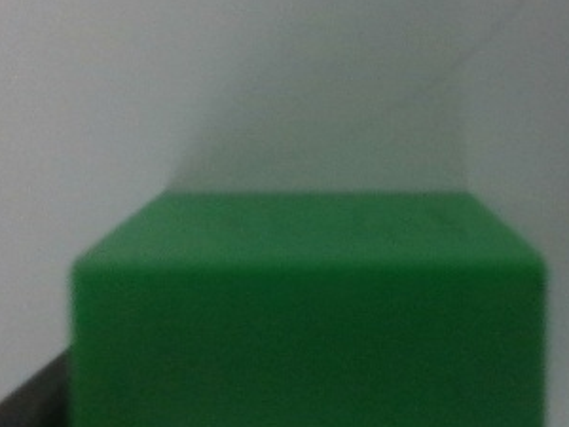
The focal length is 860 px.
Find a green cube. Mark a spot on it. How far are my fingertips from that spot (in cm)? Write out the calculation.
Where the fingertips would meet: at (389, 389), depth ~ 11.9 cm
Green cube: at (310, 350), depth ~ 9.6 cm
Forward = object depth - fingertip depth = 9.6 - 11.9 = -2.3 cm
Right of the fingertips ~ -1.0 cm
Down from the fingertips ~ -1.0 cm
Distance = sqrt(forward**2 + right**2 + down**2) = sqrt((-2.3)**2 + (-1.0)**2 + (-1.0)**2) = 2.7 cm
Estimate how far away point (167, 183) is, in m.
0.144
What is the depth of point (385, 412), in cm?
9.8
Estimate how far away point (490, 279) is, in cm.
10.5
